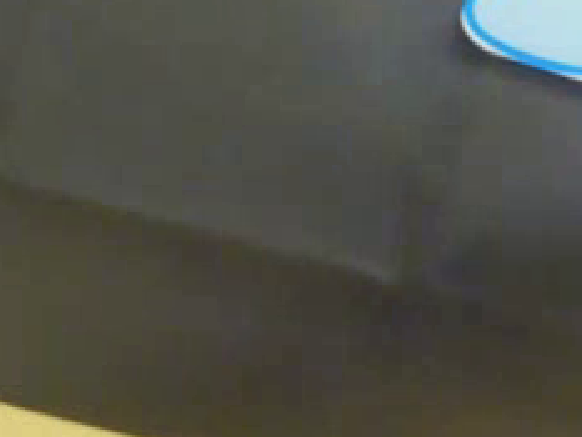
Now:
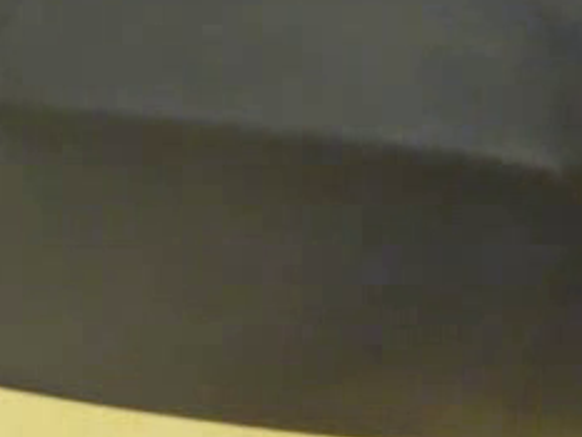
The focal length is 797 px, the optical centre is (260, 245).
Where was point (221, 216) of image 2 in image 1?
[150, 283]
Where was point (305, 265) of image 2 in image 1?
[206, 326]
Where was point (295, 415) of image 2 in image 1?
[180, 435]
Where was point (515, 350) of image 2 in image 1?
[350, 403]
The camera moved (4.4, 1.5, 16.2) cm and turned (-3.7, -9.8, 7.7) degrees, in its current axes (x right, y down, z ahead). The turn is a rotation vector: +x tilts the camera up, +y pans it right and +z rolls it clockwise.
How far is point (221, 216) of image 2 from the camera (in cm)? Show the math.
Match in image 1: (150, 283)
Lens distortion: small
Corrected for the turn = (150, 283) rotated by (3.7, 9.8, -7.7) degrees = (289, 237)
Parallax in x = 289 - 221 = 68 px
Pixels from centre = 289 - 260 = 29 px
Depth = (focal length * move right - pixels from centre * move ahead) / parallax = (797 * 4.4 - 29 * 16.2) / 68 = (3506.8 - 469.8) / 68 = 3037 / 68 = 44.7 cm
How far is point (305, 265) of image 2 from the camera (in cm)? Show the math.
Match in image 1: (206, 326)
Lens distortion: too large to triangulate
Estimated depth ~ 43.9 cm
